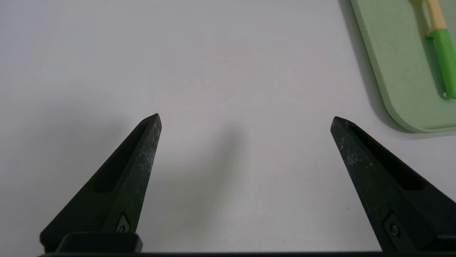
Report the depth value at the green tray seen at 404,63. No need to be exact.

About 0.24 m.

